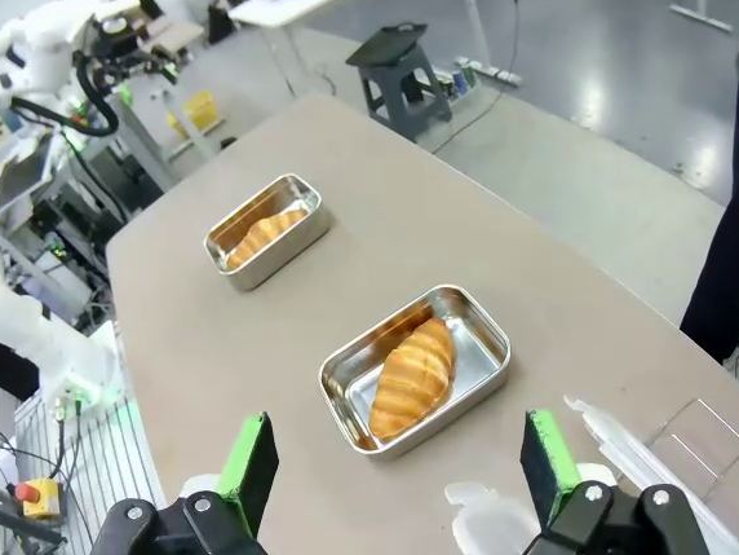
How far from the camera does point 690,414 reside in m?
0.369

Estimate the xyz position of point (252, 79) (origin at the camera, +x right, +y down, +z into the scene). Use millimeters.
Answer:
(-928, -1572, 3441)

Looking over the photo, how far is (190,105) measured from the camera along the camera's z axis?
2977mm

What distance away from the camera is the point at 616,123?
183.8cm

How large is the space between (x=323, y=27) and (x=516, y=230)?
3794 mm

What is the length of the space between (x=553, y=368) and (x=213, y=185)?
0.731 metres

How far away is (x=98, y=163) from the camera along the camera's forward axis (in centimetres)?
228.4

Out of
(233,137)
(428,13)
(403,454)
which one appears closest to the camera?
(403,454)

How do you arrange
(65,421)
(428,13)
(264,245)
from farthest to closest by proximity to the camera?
(428,13)
(65,421)
(264,245)

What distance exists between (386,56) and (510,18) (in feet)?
4.427

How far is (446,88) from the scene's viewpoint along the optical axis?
2.341 metres

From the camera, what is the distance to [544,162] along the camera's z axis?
1.854 meters

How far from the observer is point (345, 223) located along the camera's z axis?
0.698 m

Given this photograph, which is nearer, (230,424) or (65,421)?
(230,424)

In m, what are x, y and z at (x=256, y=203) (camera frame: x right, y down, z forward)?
(-0.182, -0.119, 0.738)

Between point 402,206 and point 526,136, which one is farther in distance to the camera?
point 526,136

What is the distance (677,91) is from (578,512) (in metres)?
2.461

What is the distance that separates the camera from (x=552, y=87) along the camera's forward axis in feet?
7.032

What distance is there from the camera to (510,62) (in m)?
2.398

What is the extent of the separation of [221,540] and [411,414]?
1.282 ft

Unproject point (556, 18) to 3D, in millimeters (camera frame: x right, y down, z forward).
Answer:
(1205, -1663, 2548)

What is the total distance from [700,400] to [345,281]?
0.456 meters

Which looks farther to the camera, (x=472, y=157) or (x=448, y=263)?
(x=472, y=157)
